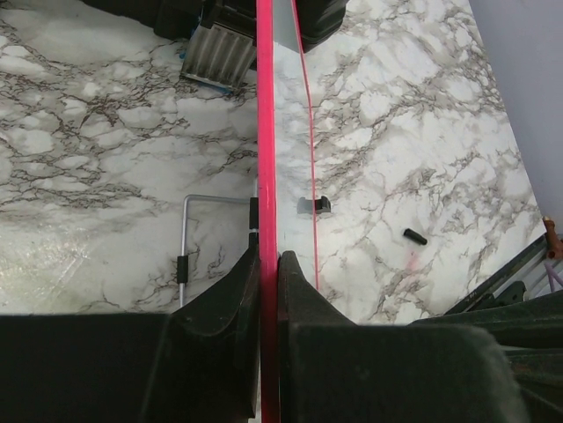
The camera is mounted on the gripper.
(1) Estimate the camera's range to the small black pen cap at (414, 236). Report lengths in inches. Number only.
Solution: 19.8
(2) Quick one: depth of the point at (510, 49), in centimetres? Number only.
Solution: 69.9
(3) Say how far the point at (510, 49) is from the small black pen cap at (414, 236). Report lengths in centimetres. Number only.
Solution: 50.1
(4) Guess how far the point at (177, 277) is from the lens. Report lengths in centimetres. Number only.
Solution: 32.6
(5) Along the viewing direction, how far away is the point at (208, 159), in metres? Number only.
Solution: 0.369
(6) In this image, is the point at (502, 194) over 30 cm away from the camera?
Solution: Yes.
